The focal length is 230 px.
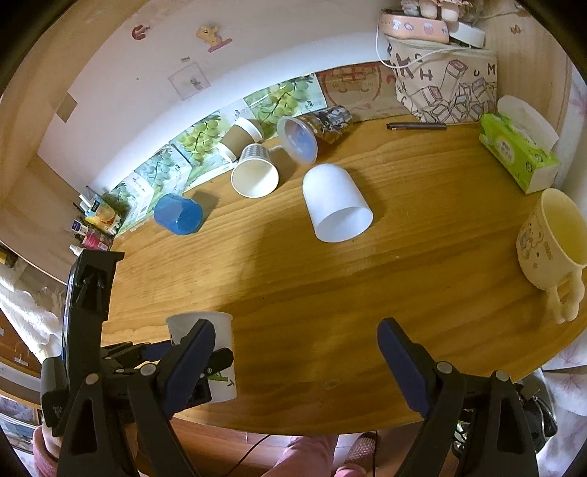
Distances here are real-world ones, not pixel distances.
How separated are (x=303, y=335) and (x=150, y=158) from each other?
22.11 inches

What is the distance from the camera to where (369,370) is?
0.193m

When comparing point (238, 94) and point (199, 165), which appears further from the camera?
point (199, 165)

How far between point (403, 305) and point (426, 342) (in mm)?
46

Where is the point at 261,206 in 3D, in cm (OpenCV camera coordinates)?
(-5.6, -8.2, 34.4)

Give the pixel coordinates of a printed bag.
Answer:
(445, 84)

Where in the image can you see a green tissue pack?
(518, 152)

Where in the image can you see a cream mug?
(553, 241)

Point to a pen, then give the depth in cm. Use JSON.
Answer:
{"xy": [416, 125], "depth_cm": 30.4}

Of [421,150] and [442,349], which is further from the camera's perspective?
[421,150]

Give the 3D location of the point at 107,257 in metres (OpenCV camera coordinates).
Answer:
(-0.111, -0.001, 0.098)

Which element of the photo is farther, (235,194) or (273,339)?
(235,194)

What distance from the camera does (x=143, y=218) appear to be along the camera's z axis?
0.505m

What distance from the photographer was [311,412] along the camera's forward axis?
0.190m

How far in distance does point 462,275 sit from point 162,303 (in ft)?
1.419

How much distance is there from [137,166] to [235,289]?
490 millimetres

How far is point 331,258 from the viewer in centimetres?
26.2

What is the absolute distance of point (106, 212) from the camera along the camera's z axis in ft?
1.638

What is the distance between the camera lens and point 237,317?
270mm

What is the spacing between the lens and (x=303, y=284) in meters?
0.259

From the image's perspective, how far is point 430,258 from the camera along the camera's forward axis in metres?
0.218
